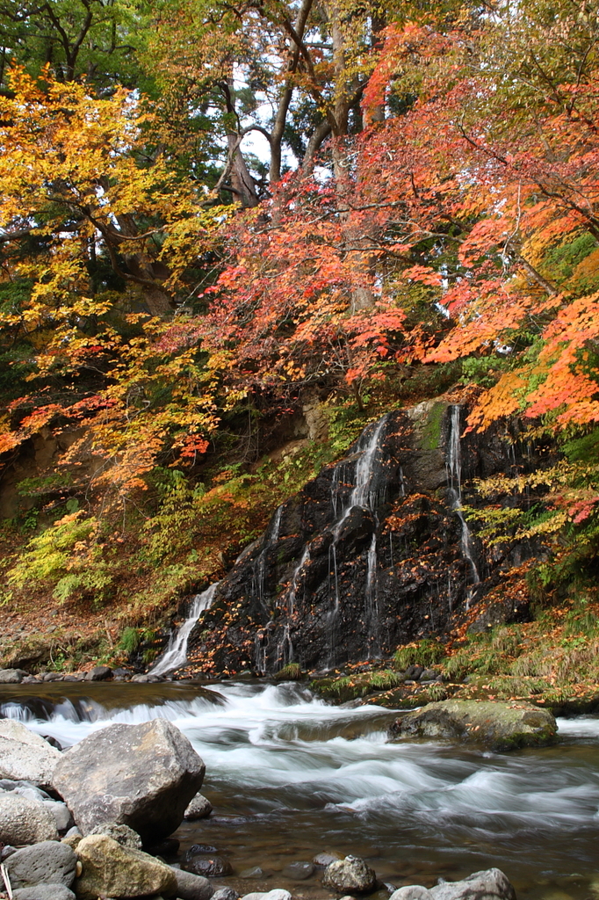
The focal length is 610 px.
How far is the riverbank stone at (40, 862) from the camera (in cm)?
308.8
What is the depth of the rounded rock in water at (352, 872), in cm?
340.4
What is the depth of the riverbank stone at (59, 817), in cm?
375.2
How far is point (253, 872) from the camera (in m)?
3.615
